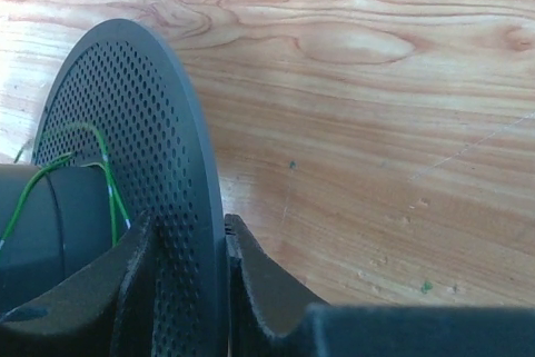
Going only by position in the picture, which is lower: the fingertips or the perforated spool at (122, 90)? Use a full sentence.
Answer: In the picture, the fingertips appear lower than the perforated spool at (122, 90).
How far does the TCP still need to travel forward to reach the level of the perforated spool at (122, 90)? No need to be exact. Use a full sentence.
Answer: To be level with the perforated spool at (122, 90), the gripper must still advance 48 mm.
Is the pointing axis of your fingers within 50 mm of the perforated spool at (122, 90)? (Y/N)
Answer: Y
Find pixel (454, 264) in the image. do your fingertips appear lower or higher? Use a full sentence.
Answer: The fingertips are higher in the image.
